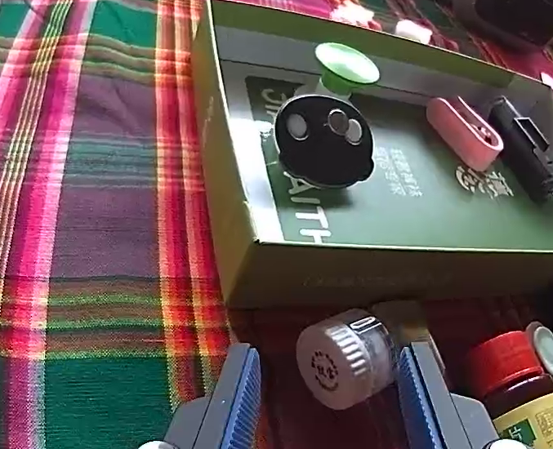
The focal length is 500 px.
- what is distance of pixel (225, 384) to the camera
I need it in millimetres.
- About 101 millimetres.
- Which is further off, pixel (153, 402) or pixel (225, 429)?
- Farther: pixel (153, 402)
- From where this photo was taken, how far away is pixel (278, 373)? I need it in millimetres.
- Around 154 millimetres.
- which one is more distant pixel (146, 176) or pixel (295, 354)
- Pixel (146, 176).
- Give me the direct distance from pixel (295, 354) to pixel (225, 429). I need it in millimetres.
- roughly 76 millimetres
